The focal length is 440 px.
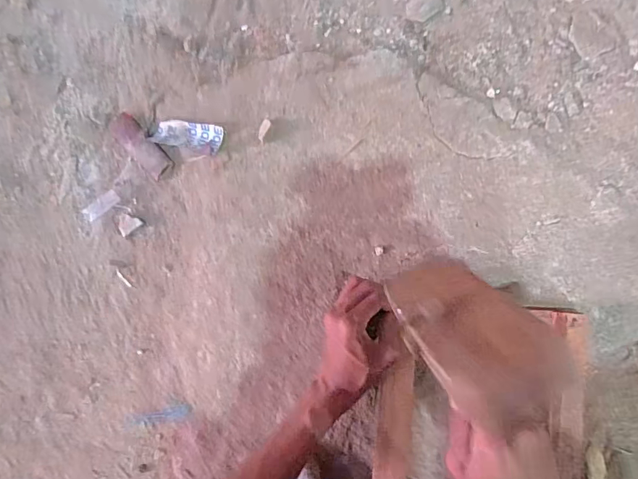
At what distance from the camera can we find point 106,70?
0.61 metres

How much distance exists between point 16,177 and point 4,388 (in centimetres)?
27.3

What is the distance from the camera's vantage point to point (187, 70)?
59.8cm

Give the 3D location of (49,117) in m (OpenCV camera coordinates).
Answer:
(-0.357, -0.158, 0.605)

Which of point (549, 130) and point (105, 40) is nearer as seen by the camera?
point (549, 130)

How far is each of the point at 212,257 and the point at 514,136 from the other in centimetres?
38.7

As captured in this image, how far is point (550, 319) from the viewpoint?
472 millimetres

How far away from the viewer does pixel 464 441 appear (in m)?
0.33

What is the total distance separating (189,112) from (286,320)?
0.29 metres

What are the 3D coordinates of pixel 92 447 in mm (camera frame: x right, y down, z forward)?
(-285, 262, 530)

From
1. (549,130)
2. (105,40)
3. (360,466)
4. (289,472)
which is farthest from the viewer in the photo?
(105,40)

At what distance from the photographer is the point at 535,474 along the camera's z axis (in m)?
0.32

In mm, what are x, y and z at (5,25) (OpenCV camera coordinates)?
(-415, -279, 620)

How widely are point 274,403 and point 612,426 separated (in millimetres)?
384

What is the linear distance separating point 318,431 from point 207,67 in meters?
0.47

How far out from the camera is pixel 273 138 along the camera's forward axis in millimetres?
555

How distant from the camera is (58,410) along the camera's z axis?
53.9 cm

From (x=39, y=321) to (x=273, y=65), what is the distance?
1.438 feet

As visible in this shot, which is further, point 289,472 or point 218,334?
point 218,334

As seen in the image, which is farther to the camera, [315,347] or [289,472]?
[315,347]

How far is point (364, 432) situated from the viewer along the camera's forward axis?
19.37 inches

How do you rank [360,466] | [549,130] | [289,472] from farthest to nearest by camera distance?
[549,130] → [360,466] → [289,472]

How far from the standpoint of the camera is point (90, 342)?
21.81 inches
